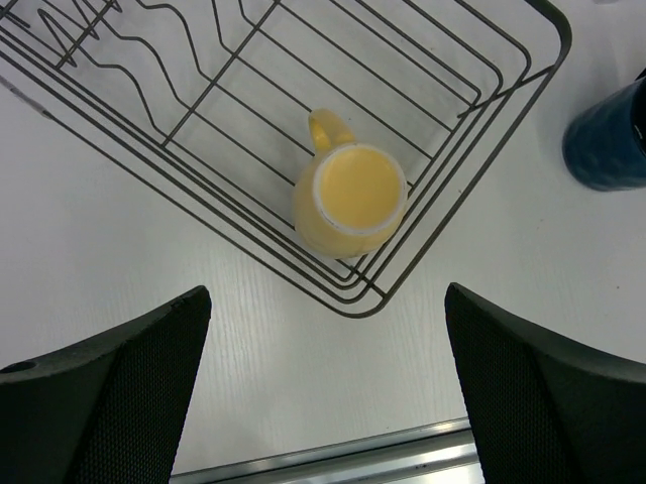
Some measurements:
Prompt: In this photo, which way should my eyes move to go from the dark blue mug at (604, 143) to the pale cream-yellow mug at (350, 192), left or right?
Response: Left.

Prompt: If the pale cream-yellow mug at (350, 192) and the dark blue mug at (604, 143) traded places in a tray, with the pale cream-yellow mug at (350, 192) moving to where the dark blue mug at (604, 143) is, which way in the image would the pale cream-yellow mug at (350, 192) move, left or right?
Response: Right.

